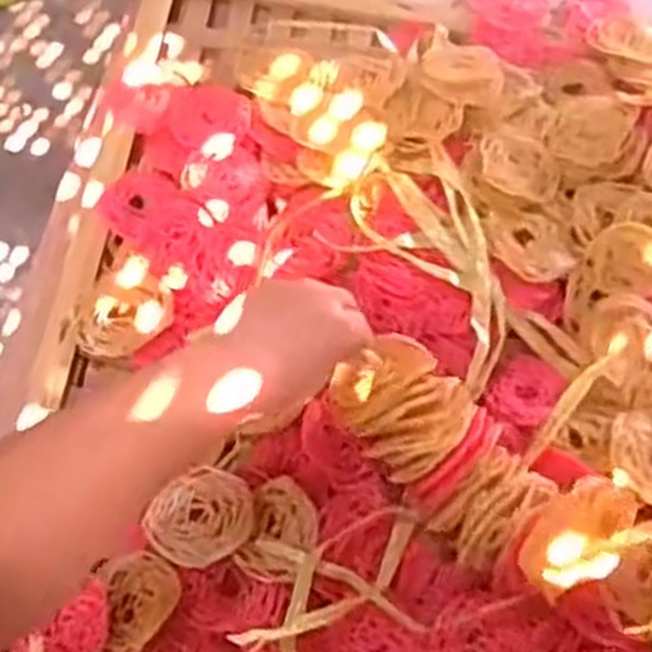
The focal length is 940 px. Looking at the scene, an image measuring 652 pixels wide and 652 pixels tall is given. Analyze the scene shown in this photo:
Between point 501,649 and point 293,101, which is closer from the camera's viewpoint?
point 501,649

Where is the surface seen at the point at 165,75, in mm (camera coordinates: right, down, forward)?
(-131, -204, 742)

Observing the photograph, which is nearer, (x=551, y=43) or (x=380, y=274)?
(x=380, y=274)

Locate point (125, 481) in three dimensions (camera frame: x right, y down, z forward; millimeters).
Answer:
(-97, 74, 451)

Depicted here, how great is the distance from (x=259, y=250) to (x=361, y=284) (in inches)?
3.00

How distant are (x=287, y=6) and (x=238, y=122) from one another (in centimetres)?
14.3

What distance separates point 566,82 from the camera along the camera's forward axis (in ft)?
2.543

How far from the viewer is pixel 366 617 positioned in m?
0.577

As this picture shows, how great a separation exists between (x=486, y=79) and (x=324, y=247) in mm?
202

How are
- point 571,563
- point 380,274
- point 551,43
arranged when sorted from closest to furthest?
point 571,563 < point 380,274 < point 551,43

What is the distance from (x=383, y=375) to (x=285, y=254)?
128 millimetres

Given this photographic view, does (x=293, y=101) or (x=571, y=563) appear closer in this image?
(x=571, y=563)

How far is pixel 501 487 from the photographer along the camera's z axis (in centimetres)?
56.1

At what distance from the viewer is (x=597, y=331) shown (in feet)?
2.244

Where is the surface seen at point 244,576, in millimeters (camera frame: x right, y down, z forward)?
(-51, 150, 576)

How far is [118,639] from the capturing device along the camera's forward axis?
56.5 cm

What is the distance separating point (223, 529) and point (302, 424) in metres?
0.086

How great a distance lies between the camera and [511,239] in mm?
691

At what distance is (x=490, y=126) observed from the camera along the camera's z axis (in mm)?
731

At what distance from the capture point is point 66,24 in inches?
68.11

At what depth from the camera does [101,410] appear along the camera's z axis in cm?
44.7

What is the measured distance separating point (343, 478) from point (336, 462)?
0.037ft

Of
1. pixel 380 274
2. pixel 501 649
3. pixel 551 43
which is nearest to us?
pixel 501 649
